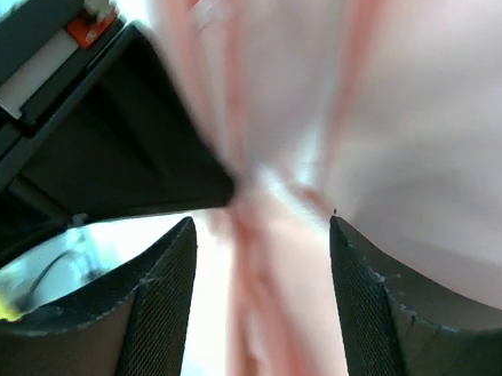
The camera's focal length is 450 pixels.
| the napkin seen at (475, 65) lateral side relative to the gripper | right |
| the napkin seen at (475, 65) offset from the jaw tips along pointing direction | 0.008 metres |
